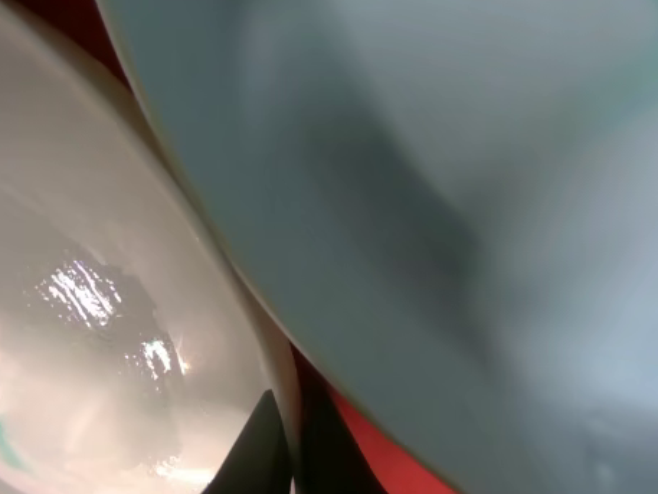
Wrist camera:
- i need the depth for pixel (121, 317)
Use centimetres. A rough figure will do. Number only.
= 10
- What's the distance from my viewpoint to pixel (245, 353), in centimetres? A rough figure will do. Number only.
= 9
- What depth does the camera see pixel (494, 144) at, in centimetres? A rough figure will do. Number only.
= 6
